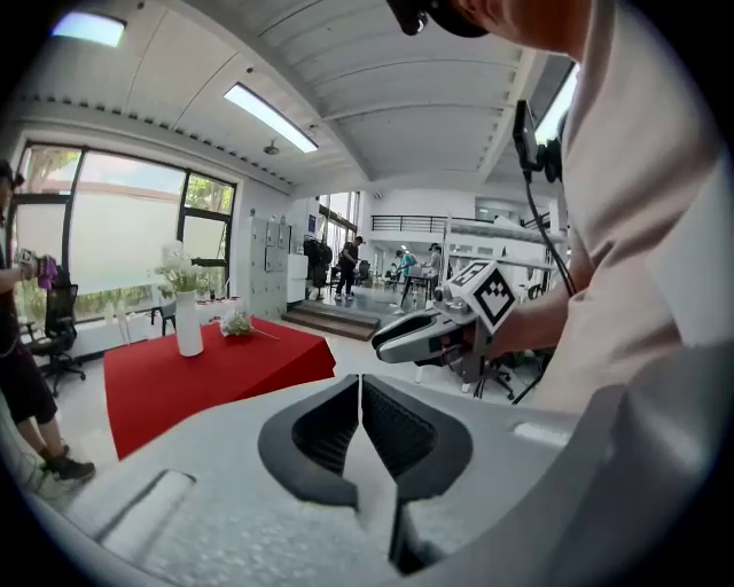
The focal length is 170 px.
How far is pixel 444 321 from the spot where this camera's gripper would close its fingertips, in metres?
0.133

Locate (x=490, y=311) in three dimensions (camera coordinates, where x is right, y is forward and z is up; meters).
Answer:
(0.148, 0.175, -0.025)

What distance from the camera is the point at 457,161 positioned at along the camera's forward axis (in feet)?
7.200

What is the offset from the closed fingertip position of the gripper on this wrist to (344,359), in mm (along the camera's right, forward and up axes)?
(-241, 1986, -823)

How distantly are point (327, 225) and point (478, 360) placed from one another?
495.6cm

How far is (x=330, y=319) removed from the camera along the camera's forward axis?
321.3 cm

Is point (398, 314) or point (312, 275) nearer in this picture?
point (398, 314)

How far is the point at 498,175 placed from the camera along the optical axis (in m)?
2.236

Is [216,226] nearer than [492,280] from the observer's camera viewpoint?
No

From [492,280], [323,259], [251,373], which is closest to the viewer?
[492,280]

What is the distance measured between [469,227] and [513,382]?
7.259 ft

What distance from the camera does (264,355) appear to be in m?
0.577

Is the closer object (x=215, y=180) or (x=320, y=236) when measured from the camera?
(x=215, y=180)

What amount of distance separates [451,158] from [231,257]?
415.2 centimetres

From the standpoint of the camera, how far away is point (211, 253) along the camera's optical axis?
251.8 cm

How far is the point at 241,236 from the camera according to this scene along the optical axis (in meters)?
2.530

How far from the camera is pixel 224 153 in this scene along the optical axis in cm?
190.3

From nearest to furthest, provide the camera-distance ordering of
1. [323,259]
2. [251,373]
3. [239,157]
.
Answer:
[251,373] → [239,157] → [323,259]

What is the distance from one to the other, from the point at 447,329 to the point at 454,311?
2.9 centimetres

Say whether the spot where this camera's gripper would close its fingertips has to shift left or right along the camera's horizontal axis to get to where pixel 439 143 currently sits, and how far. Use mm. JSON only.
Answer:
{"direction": "right", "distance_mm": 1060}

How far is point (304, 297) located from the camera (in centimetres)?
392.1

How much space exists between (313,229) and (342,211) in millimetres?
1168

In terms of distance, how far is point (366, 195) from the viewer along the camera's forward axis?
5196 mm

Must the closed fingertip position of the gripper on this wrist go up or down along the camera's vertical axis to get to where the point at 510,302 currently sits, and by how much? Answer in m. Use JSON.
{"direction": "up", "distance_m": 0.039}

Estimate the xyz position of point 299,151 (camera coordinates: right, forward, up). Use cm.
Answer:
(-101.6, 227.2, 223.2)

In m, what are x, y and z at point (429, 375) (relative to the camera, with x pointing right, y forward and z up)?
(0.732, 1.734, -0.944)

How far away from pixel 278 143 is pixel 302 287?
9.156ft
